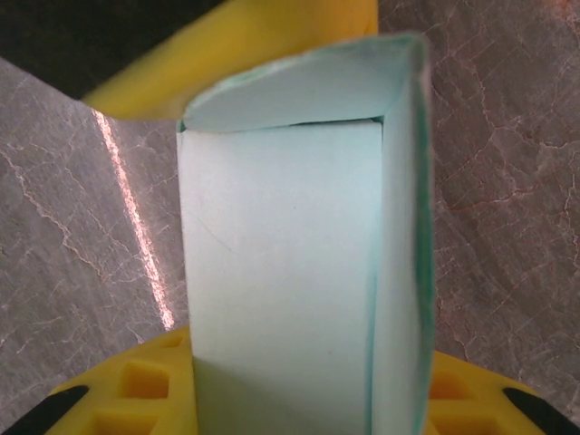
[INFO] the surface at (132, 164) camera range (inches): 6.6
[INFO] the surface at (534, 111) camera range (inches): 6.4
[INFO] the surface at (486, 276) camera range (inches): 6.8
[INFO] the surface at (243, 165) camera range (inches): 2.6
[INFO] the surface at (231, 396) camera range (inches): 2.7
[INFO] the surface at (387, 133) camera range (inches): 2.4
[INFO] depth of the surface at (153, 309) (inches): 7.0
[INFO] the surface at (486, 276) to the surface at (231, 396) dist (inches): 5.9
